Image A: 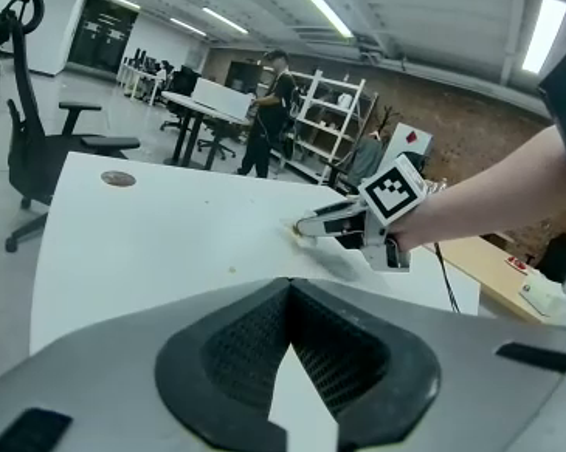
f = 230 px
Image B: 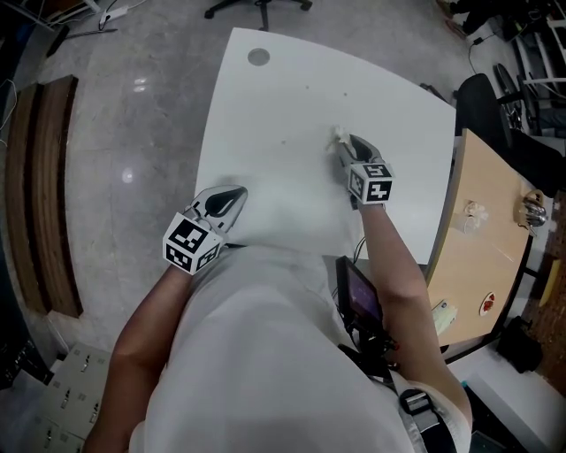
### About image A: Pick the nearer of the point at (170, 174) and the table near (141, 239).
The table near (141, 239)

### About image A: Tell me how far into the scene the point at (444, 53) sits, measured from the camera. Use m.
About 2.52m

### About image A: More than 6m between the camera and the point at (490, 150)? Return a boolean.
False

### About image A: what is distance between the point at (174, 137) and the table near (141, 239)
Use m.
About 3.62m

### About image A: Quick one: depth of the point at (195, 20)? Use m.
About 4.09m

